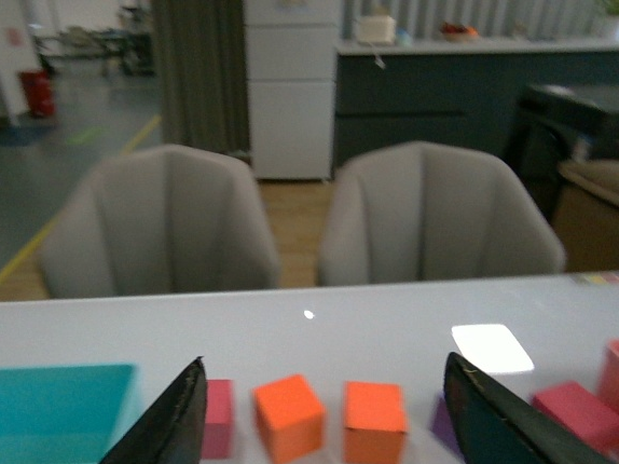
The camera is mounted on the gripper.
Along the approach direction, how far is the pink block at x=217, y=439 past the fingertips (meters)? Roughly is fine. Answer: 0.21 m
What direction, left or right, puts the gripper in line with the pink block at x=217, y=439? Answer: left
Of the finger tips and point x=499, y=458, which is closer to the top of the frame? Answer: the finger tips
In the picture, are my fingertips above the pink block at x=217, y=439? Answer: yes
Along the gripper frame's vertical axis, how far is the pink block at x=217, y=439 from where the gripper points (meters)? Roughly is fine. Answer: down: 0.30 m
